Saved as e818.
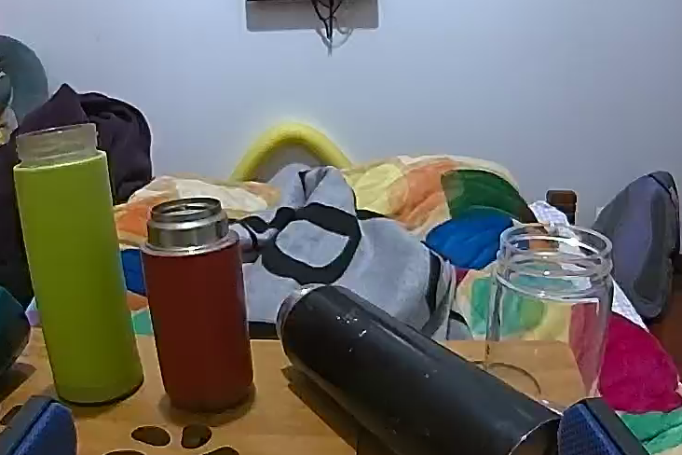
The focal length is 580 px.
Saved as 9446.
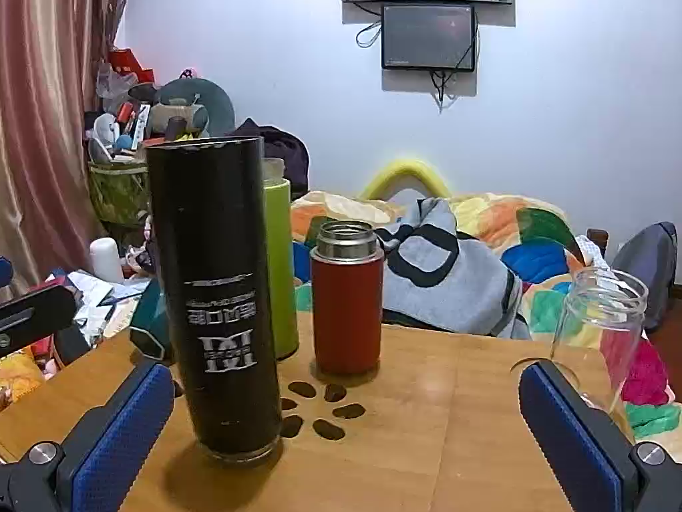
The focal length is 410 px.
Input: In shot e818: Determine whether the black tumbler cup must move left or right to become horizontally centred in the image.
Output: Left
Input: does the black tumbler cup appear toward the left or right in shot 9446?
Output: Left
